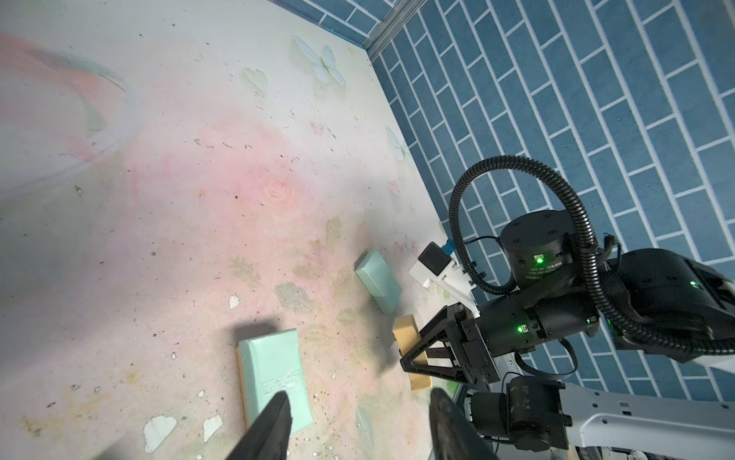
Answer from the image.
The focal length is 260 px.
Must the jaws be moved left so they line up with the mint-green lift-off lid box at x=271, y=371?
yes
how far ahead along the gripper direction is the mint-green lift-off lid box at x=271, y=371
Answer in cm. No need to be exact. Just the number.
9
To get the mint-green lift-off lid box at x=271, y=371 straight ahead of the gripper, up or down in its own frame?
down
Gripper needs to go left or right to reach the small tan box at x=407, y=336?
right
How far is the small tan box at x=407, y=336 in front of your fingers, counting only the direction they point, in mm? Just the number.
172
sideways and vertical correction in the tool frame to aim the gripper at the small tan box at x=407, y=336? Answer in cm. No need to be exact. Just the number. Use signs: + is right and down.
(6, 15)
